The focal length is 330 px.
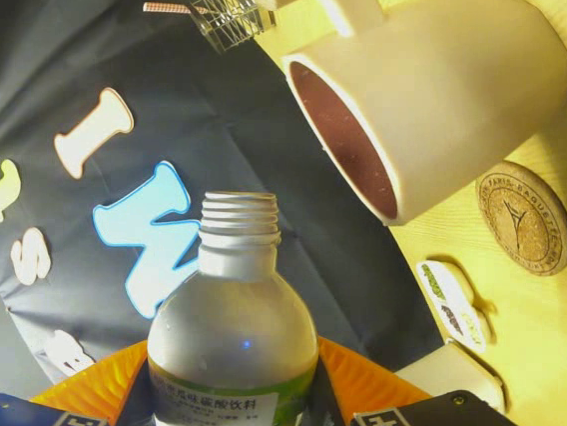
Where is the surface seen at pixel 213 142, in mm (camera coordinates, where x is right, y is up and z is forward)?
(-148, 173, 673)

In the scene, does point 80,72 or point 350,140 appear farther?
point 80,72

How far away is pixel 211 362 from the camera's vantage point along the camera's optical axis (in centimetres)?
8.6

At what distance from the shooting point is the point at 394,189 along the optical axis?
0.08m

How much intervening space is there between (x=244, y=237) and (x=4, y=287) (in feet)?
4.32

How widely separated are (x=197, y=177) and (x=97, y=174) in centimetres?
29.8

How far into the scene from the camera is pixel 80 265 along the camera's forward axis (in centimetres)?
76.8

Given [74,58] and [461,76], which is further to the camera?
[74,58]

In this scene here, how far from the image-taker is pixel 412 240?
44.5cm

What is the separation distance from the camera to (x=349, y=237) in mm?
624

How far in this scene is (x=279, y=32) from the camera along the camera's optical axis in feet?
1.35

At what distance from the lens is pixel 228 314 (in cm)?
9.3

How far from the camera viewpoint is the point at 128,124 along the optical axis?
0.72 meters

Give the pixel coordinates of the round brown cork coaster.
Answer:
[525,218]

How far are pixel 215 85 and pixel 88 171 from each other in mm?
425

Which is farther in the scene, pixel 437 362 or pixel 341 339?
pixel 341 339

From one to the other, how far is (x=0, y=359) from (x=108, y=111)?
122.2 centimetres

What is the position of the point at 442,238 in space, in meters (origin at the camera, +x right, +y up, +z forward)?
(0.175, -0.032, 0.328)
